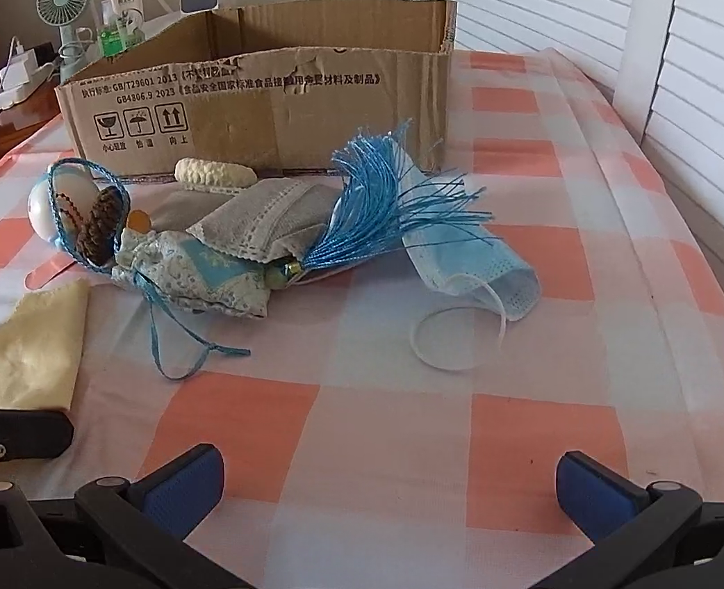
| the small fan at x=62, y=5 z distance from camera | 67.6 centimeters |
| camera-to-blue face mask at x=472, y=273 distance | 19.9 centimeters |
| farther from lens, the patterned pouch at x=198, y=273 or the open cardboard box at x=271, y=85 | the open cardboard box |
